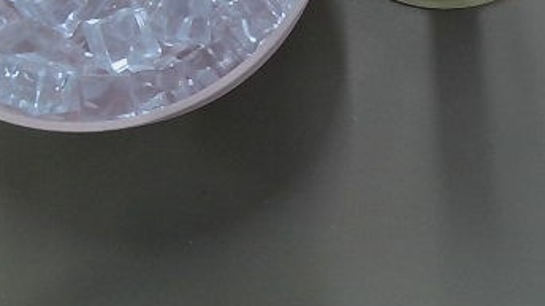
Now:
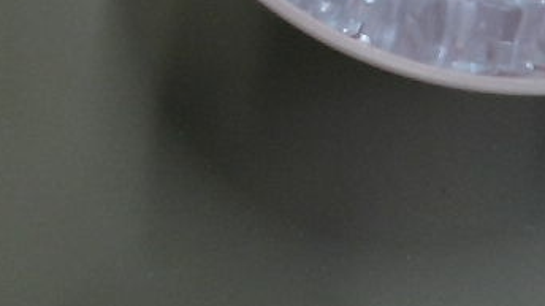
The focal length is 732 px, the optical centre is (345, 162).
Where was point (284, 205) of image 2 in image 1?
[100, 228]
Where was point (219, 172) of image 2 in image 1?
[52, 217]
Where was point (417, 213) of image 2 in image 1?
[190, 210]
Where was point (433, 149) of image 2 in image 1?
[191, 165]
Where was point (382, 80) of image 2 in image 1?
[147, 128]
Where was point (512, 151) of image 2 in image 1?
[245, 153]
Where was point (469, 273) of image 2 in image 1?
[234, 242]
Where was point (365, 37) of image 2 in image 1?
[64, 113]
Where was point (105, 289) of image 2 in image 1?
out of view
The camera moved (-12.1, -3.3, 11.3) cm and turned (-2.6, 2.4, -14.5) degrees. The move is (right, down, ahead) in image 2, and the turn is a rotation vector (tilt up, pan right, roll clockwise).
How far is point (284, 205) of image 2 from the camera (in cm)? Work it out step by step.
Match in image 1: (100, 228)
Lens distortion: small
With the camera's turn undone = (100, 228) rotated by (2.6, -2.4, 14.5) degrees = (61, 128)
Parallax in x = 61 - 284 = -223 px
Pixels from centre = 61 - 345 = -284 px
Depth = (focal length * move right - pixels from centre * move ahead) / parallax = (732 * (-12.1) - (-284) * 11.3) / (-223) = (-8857.2 - (-3209.2)) / (-223) = -5648 / (-223) = 25.3 cm
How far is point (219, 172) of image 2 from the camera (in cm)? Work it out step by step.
Match in image 1: (52, 217)
Lens distortion: small
With the camera's turn undone = (52, 217) rotated by (2.6, -2.4, 14.5) degrees = (16, 104)
Parallax in x = 16 - 219 = -203 px
Pixels from centre = 16 - 345 = -329 px
Depth = (focal length * move right - pixels from centre * move ahead) / parallax = (732 * (-12.1) - (-329) * 11.3) / (-203) = (-8857.2 - (-3717.7)) / (-203) = -5139.5 / (-203) = 25.3 cm
